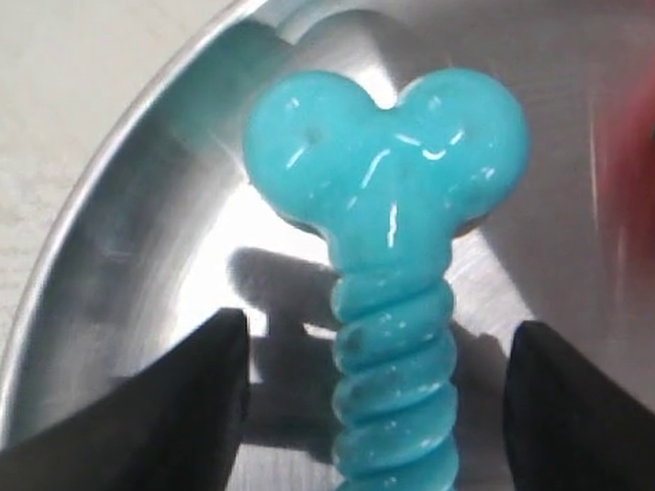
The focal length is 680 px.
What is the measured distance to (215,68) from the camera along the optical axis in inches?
5.67

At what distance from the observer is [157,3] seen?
15.6 centimetres

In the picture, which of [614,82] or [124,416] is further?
[614,82]

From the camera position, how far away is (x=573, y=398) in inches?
3.54

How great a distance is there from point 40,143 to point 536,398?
0.117 meters

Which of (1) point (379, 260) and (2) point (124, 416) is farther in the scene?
(1) point (379, 260)

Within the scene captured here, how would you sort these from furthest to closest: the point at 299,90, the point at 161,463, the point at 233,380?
the point at 299,90, the point at 233,380, the point at 161,463

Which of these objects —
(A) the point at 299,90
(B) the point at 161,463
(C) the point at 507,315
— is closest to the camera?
(B) the point at 161,463

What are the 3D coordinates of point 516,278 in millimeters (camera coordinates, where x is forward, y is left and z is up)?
(155, -43, -7)

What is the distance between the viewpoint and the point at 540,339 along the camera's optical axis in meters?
0.108

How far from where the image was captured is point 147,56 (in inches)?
6.10

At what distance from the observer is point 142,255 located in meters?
0.147

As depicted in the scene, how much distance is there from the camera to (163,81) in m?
0.141

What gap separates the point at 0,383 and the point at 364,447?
7.2cm

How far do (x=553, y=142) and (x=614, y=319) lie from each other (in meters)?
0.043

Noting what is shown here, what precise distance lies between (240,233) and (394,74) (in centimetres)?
5.0

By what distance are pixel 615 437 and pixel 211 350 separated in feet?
0.178

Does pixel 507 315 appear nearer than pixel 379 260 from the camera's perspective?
No

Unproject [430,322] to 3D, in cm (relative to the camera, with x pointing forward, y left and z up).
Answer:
(12.9, -1.9, -1.4)

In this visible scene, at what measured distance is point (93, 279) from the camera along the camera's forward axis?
0.144 meters

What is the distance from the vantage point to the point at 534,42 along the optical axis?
0.154 m

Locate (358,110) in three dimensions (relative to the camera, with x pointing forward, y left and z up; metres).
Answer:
(0.131, -0.006, 0.026)

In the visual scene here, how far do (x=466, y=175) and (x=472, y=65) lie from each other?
0.037 metres
